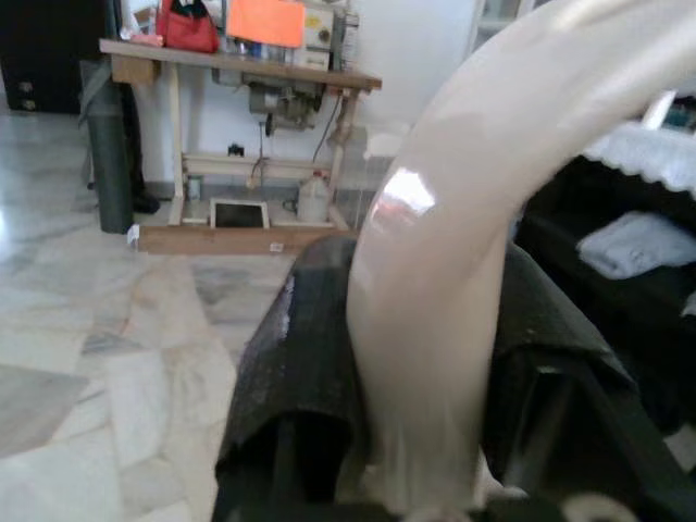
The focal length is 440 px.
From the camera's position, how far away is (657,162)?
1.033 m

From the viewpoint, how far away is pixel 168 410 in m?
1.020

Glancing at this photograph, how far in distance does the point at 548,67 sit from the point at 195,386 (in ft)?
3.826

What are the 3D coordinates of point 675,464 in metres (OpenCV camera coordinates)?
(0.052, 0.033, 0.071)

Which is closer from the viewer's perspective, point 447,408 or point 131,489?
point 447,408

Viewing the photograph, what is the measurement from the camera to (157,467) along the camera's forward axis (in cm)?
89.8

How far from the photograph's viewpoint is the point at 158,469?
0.894 meters

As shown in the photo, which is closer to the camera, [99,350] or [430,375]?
[430,375]

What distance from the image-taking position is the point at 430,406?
0.062m

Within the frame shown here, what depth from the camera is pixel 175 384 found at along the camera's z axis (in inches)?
42.98

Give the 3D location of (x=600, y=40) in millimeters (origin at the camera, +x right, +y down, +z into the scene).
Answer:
(36, -30, 62)

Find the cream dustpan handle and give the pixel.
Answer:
[436,283]

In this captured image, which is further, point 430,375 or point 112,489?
point 112,489

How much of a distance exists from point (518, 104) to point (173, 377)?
119.2cm

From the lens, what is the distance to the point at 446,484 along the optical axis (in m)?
0.065

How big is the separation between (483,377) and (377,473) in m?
0.021

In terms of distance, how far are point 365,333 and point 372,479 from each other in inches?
0.91

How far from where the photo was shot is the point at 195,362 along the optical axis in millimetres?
1171
